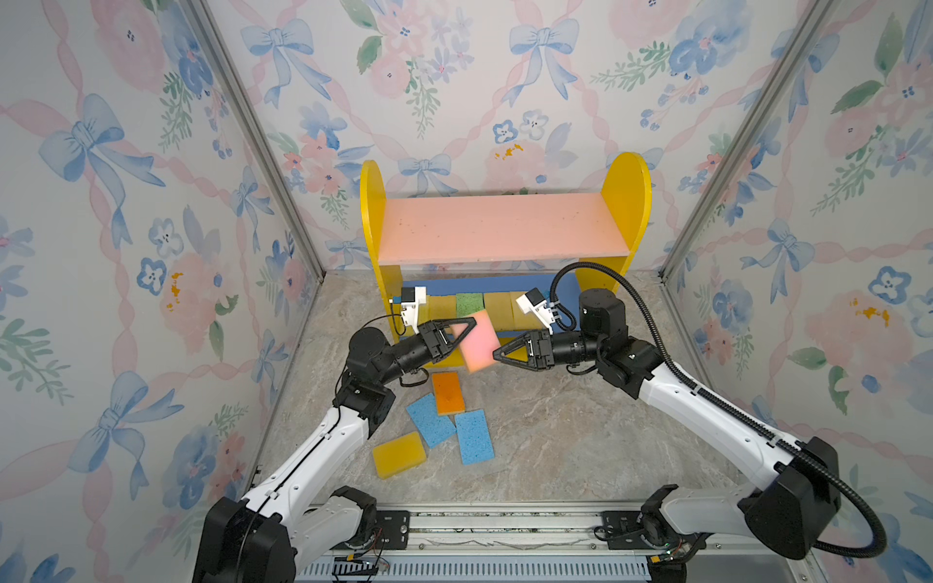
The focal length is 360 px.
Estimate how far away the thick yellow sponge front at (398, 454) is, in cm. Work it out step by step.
Physical size: about 11.7 cm
Edges: (373, 463), (423, 446)
Size in pixels = sqrt((423 - 373)^2 + (463 - 446)^2) = 53 px
Distance from the camera = focal length * physical size / size in pixels = 360 * 11.7 / 53 = 79.5 cm
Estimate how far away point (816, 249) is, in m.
0.726
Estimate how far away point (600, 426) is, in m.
0.901
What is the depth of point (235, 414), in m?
0.828
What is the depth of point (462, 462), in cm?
83.6
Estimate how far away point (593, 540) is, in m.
0.741
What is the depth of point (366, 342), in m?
0.558
